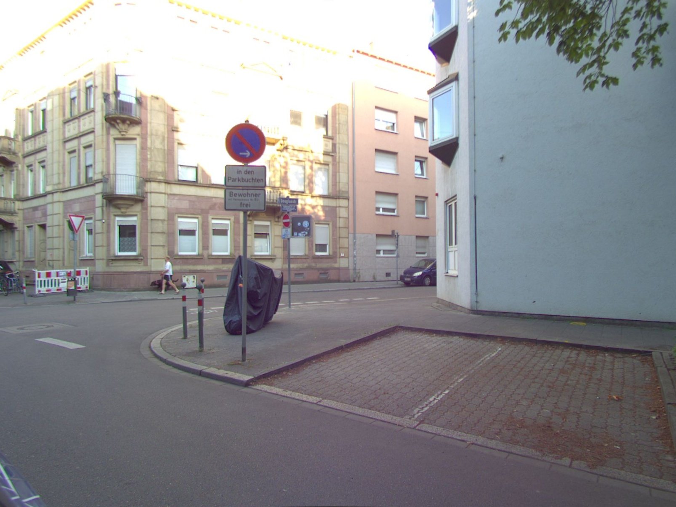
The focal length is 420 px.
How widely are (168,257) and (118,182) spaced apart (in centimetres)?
444

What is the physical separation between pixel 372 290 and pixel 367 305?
8976 mm

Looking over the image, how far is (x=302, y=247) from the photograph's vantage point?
80.6 ft

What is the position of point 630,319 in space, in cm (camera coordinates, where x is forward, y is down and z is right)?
(833, 125, 571)

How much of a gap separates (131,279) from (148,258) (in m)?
1.21

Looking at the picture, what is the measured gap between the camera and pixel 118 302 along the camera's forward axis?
54.7 ft

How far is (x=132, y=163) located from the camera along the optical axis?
1977 cm

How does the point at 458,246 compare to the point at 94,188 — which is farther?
the point at 94,188

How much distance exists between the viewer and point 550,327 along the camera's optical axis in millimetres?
8264

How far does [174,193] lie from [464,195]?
15015 millimetres

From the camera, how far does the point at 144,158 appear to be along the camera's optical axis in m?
19.8

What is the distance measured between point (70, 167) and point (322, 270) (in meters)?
14.6

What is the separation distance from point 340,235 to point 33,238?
18022 mm

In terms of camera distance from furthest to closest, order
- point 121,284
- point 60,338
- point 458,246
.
point 121,284 > point 458,246 > point 60,338

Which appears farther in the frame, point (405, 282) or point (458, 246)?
point (405, 282)

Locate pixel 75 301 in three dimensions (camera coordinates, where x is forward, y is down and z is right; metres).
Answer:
(16.46, 1.84, -10.34)

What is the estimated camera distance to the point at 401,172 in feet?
93.9

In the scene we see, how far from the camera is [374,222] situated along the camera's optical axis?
89.3ft

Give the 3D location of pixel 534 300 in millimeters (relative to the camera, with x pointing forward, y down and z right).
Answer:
(9292, 1002, 4306)

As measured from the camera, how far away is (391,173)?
28.4m

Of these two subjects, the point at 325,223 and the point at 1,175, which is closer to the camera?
the point at 325,223

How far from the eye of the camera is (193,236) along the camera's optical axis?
73.5 ft

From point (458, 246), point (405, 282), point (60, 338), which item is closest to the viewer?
point (60, 338)
